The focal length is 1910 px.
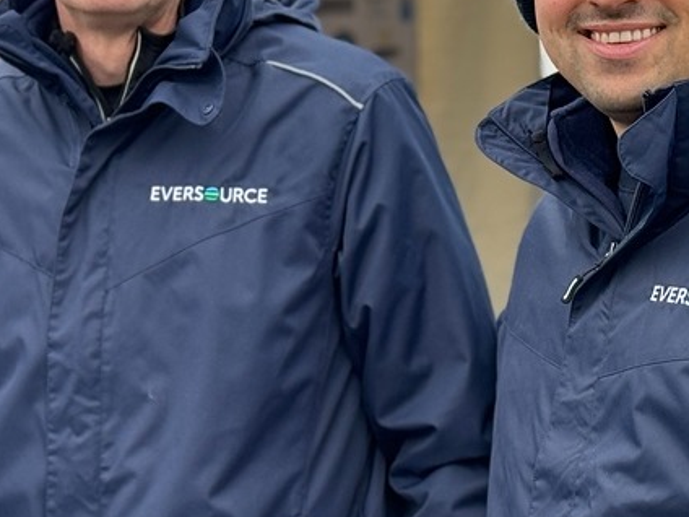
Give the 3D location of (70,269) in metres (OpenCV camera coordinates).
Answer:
(-0.31, 0.01, 2.11)

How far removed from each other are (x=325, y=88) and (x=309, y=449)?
1.32 ft

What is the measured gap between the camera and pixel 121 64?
217 cm

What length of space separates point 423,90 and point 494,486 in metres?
5.17

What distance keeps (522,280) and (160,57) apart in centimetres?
47

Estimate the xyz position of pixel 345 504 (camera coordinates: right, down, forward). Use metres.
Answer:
(0.00, 0.27, 2.11)

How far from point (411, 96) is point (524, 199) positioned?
4402mm

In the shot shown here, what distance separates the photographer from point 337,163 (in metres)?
2.12

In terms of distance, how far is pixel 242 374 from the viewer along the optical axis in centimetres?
207

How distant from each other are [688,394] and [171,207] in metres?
0.64

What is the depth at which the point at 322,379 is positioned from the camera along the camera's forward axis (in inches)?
83.3

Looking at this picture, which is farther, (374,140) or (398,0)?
(398,0)

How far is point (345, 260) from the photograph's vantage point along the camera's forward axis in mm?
2100

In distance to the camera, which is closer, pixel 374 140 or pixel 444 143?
pixel 374 140

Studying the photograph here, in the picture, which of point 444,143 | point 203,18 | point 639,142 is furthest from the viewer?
point 444,143

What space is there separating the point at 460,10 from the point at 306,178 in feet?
16.0

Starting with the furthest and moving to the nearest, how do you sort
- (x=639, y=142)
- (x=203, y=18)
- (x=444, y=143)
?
(x=444, y=143)
(x=203, y=18)
(x=639, y=142)

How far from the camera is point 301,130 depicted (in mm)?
2129

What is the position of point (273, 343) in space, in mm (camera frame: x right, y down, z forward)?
(-77, 93, 2084)

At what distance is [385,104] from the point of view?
214 cm

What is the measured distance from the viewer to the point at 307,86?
215cm

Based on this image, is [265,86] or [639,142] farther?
[265,86]

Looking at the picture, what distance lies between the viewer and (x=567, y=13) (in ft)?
6.12
